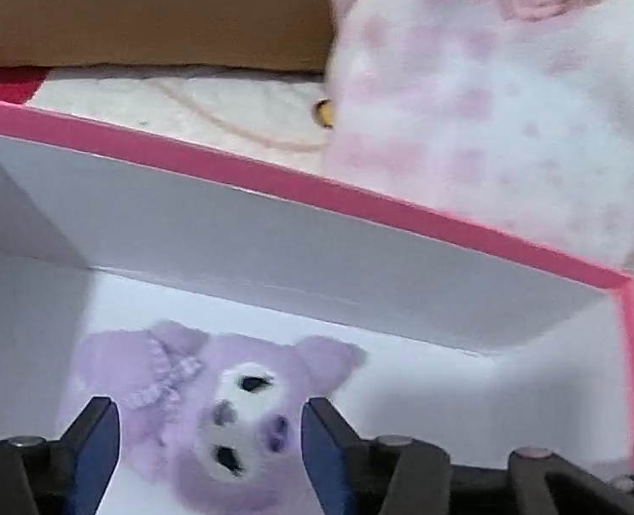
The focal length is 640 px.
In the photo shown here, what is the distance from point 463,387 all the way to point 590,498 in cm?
25.2

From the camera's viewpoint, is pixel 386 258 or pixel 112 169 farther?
pixel 386 258

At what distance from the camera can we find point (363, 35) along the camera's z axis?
27.3cm

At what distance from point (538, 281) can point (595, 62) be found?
10.3 centimetres

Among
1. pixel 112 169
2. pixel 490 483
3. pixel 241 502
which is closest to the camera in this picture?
pixel 490 483

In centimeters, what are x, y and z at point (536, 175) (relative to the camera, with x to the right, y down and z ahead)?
(10.1, -3.7, 27.7)

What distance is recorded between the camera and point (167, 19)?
0.952ft

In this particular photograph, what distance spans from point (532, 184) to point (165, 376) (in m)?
0.180

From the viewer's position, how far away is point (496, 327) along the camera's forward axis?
308 millimetres

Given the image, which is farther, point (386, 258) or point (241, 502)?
point (386, 258)

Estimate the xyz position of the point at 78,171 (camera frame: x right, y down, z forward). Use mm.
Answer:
(-83, -30, 210)

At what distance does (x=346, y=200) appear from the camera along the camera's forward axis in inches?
8.77

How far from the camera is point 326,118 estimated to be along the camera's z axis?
0.353m

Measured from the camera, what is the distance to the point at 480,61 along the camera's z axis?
265mm

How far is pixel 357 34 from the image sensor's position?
27.6 centimetres

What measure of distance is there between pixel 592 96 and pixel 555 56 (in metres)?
0.028

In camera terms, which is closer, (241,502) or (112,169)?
(112,169)

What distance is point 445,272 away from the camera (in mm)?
261

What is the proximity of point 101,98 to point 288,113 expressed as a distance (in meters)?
0.103

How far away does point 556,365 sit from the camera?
0.294 metres

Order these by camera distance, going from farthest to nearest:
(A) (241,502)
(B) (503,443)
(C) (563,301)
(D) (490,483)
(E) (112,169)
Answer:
1. (B) (503,443)
2. (C) (563,301)
3. (A) (241,502)
4. (E) (112,169)
5. (D) (490,483)

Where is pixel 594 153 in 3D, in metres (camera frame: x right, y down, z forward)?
(0.135, -0.049, 0.285)

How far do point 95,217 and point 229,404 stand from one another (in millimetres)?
90
